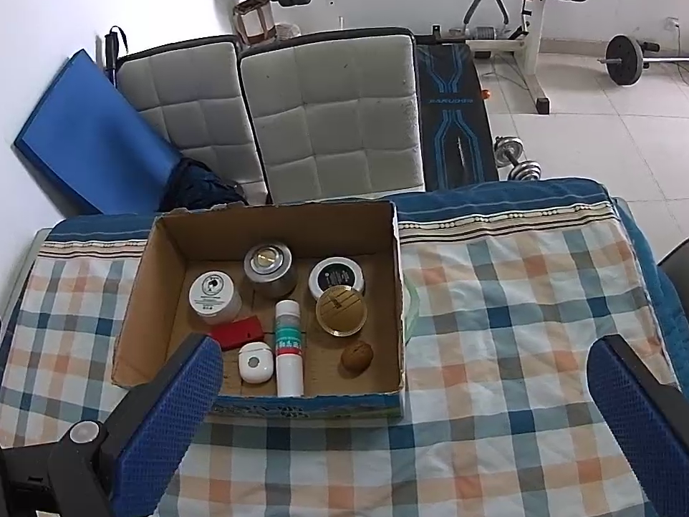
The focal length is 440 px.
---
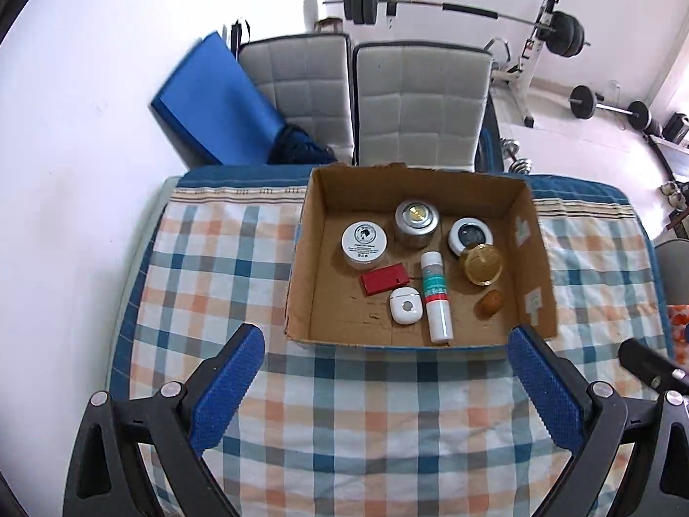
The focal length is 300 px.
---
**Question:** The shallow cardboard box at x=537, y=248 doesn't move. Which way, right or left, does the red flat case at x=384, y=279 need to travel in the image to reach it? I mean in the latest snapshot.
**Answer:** right

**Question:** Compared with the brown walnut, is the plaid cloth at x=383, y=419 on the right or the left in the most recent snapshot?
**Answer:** left

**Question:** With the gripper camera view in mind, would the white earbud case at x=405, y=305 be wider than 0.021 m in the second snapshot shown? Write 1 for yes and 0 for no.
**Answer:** 1

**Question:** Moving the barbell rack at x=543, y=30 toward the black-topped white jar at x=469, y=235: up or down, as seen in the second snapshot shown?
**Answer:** down

